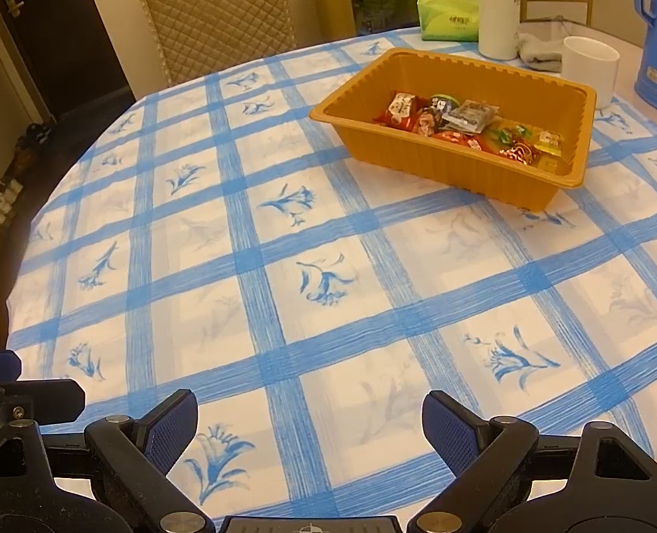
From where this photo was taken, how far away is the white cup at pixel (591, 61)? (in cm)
approximately 44.9 centimeters
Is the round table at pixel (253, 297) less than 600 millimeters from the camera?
yep
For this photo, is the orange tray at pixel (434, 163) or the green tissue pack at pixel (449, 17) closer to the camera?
the orange tray
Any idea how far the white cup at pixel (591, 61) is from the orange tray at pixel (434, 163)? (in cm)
approximately 29.6 centimeters
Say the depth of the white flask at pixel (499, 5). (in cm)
approximately 56.0 centimeters
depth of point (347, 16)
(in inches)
approximately 44.0 inches
